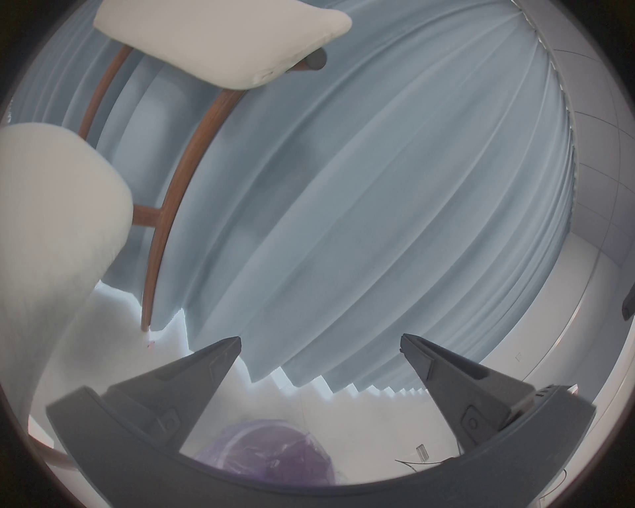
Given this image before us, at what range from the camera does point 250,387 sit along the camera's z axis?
46.3 cm

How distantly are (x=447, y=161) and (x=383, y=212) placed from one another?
0.183 m

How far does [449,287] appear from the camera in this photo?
463 mm

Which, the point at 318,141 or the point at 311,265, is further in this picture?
the point at 311,265

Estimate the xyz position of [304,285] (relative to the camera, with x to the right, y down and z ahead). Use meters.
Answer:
(-0.029, 0.070, 0.378)

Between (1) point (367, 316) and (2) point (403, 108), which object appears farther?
(1) point (367, 316)

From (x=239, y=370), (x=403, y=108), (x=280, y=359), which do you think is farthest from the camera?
(x=239, y=370)

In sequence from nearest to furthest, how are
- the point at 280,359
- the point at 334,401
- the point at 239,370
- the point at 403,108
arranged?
1. the point at 403,108
2. the point at 280,359
3. the point at 239,370
4. the point at 334,401

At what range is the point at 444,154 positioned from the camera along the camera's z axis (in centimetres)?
27.9

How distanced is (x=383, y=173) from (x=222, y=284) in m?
0.421

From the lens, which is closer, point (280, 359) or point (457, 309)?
point (280, 359)

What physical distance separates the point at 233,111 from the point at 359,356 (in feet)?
2.459

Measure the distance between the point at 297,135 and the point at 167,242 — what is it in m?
0.314

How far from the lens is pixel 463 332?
0.679 meters

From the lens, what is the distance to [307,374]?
0.492 metres

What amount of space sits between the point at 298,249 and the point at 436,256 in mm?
336

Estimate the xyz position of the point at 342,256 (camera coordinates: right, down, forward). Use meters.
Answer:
(0.052, 0.005, 0.353)

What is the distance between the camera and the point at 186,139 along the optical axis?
238 millimetres

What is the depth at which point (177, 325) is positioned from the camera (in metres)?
0.432

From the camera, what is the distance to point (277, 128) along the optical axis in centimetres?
26.9

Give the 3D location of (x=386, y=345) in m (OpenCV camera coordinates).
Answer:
(0.241, 0.319, 0.530)

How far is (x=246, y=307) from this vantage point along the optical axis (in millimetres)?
397

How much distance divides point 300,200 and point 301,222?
0.161ft
